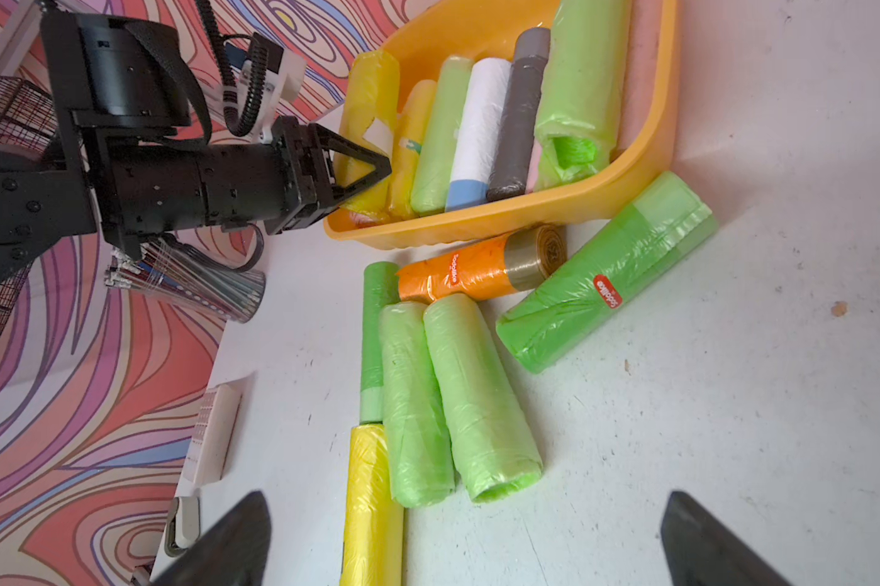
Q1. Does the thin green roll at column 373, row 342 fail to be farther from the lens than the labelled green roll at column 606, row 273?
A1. No

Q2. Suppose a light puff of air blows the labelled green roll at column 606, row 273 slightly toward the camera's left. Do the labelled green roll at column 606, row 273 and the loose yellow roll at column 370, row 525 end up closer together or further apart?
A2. Closer together

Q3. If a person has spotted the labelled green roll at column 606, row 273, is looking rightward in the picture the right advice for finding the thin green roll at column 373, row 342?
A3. No

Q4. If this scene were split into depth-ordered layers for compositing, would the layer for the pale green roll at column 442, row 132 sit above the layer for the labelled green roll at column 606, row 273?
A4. No

